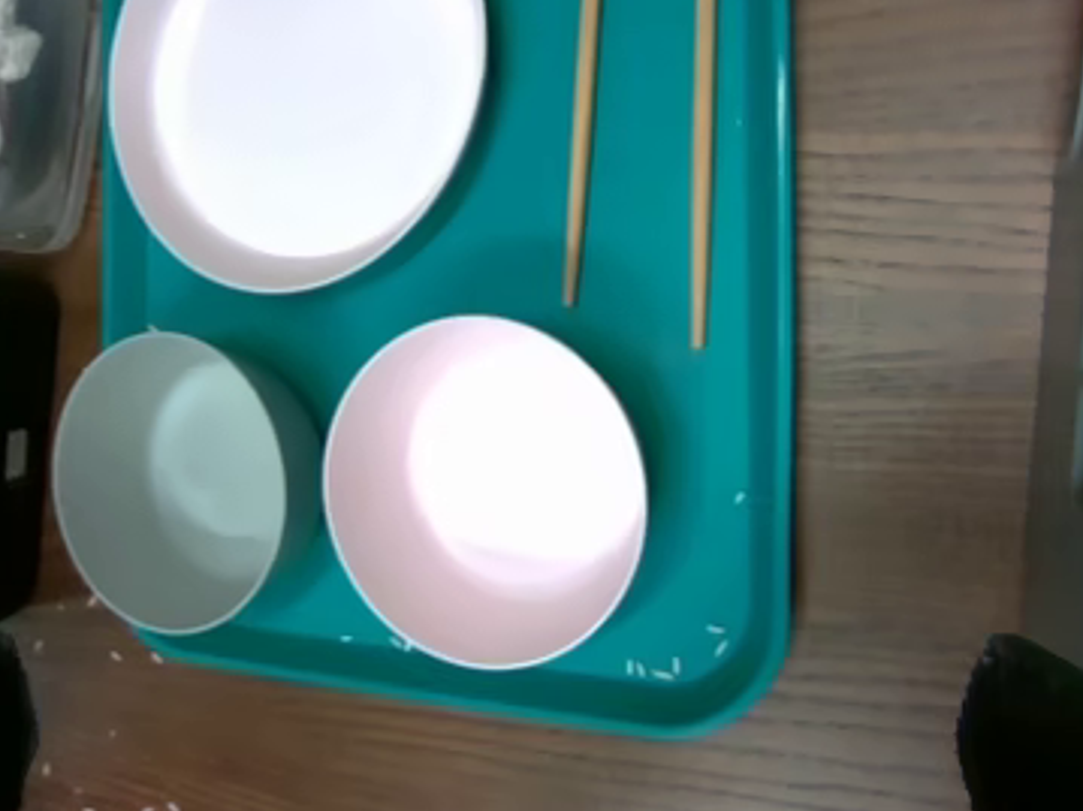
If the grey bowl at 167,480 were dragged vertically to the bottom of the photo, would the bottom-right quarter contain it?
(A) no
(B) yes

A

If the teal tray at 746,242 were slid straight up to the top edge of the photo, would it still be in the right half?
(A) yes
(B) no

A

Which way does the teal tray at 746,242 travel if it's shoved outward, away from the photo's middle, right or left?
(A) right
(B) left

A

